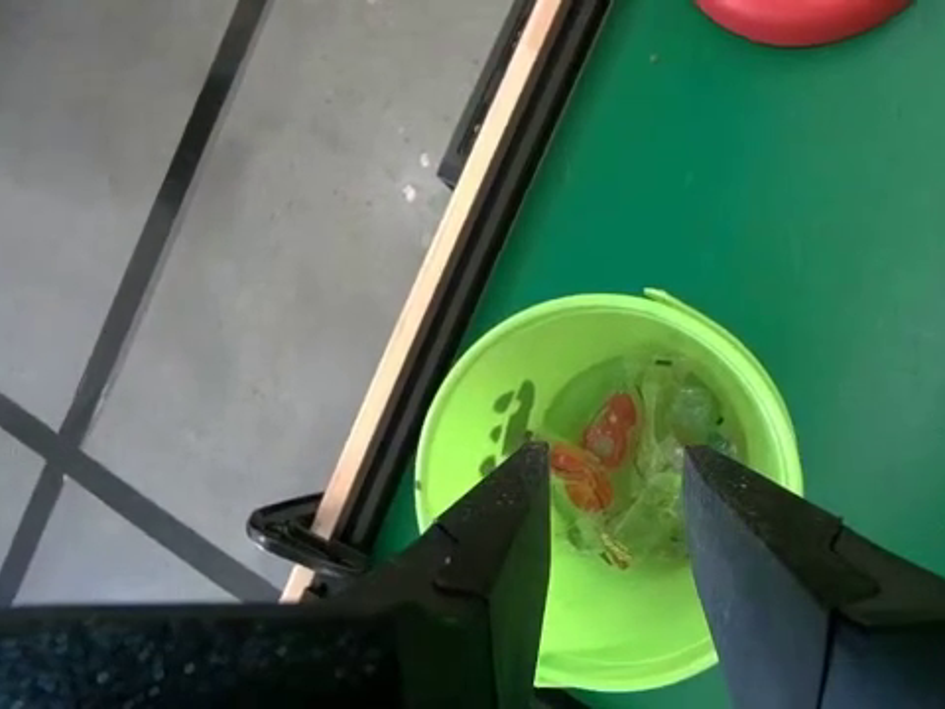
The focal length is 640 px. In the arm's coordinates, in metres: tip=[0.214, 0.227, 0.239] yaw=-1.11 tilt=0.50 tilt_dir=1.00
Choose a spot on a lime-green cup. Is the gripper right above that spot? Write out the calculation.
Lime-green cup: pixel (627, 643)
Going straight down, the gripper lands at: (706, 430)
Gap right in the picture ≈ -0.028 m
Gap up in the picture ≈ -0.084 m
Picture right, in the arm's axes = (cos(yaw), sin(yaw)) = (cos(-1.11), sin(-1.11)) = (0.445, -0.896)
Picture up, in the arm's axes = (-sin(yaw), cos(yaw)) = (0.896, 0.445)
Move = gap right * picture right + gap up * picture up = -0.028 * (0.445, -0.896) + (-0.084) * (0.896, 0.445) = (-0.088, -0.012) m
New position = tip + move = (0.214, 0.227) + (-0.088, -0.012) = (0.126, 0.215) m
Length of the move = sqrt((-0.088)^2 + (-0.012)^2) = 0.089 m
Lined up (within 0.02 m)? 0.089 >= 0.02, so no
